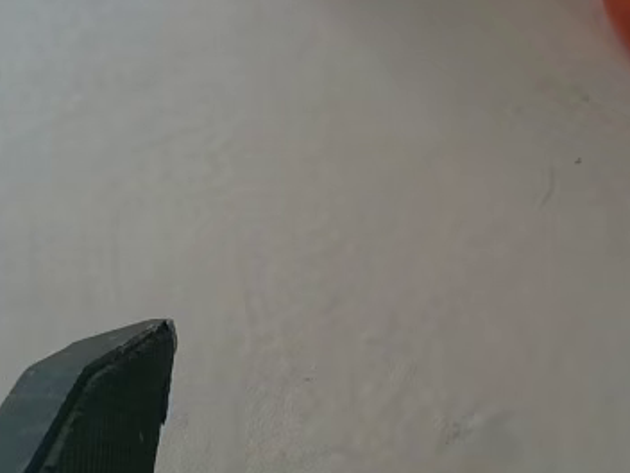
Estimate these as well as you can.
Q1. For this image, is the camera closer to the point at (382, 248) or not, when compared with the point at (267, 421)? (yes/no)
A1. no

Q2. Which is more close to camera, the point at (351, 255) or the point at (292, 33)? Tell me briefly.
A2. I'd say the point at (351, 255).

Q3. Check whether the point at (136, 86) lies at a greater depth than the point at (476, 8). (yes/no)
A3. no

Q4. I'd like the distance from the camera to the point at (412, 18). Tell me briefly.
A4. About 21.5 centimeters.

